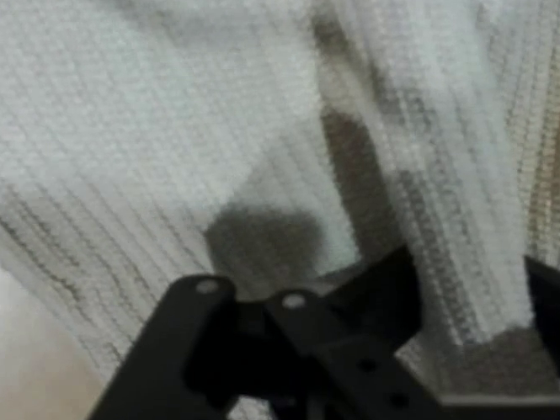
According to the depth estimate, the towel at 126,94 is 15 centimeters from the camera.
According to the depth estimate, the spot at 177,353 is 10 centimeters from the camera.
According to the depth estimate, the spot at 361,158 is 16 centimeters from the camera.
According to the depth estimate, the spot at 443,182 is 13 centimeters from the camera.
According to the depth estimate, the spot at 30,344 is 18 centimeters from the camera.
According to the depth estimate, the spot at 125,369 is 10 centimeters from the camera.
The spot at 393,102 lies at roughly 13 centimeters from the camera.
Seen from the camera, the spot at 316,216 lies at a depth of 16 centimeters.
